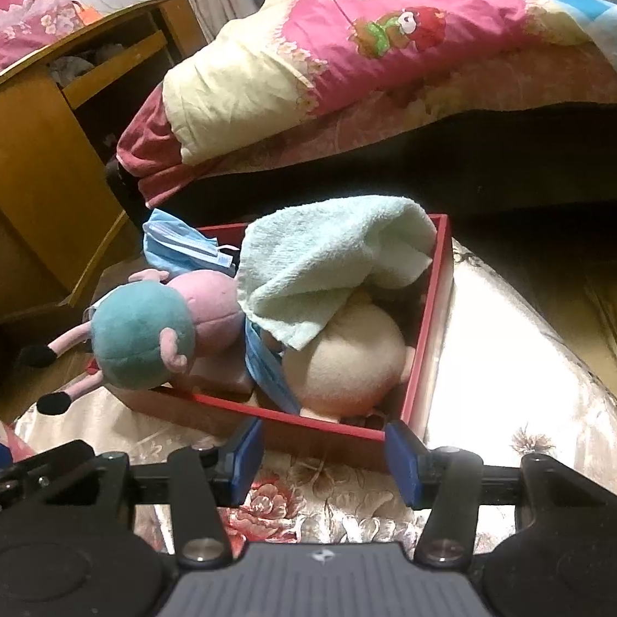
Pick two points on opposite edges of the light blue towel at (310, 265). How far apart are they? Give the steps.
True span ≈ 13.0 cm
Endpoints: (242, 307), (415, 202)
Apparent span = √((415 − 242)² + (307 − 202)²) = 202 px
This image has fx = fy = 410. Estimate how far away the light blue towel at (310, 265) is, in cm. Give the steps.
Distance from the camera = focal length × true span / apparent span = 410 × 13.0 / 202 = 26.4 cm
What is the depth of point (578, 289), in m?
0.615
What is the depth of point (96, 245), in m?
0.884
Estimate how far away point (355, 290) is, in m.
0.271
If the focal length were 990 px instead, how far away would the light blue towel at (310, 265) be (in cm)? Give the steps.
Distance from the camera = focal length × true span / apparent span = 990 × 13.0 / 202 = 63.7 cm
